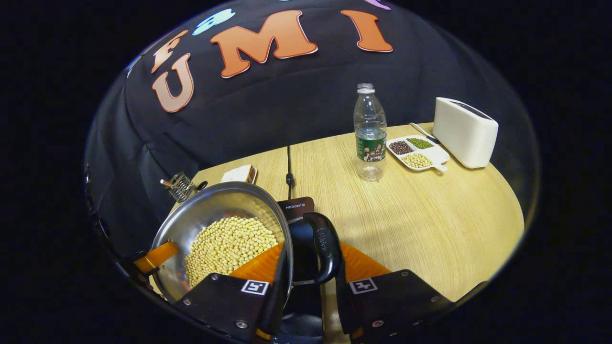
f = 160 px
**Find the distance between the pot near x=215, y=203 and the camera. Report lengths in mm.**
226 mm

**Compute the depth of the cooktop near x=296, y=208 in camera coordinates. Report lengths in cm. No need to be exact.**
25 cm

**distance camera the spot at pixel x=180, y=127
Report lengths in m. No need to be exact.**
0.51 m

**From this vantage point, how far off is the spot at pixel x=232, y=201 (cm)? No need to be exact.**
22 cm

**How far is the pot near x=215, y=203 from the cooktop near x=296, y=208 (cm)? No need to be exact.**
14 cm

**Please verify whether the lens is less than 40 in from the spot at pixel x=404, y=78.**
yep

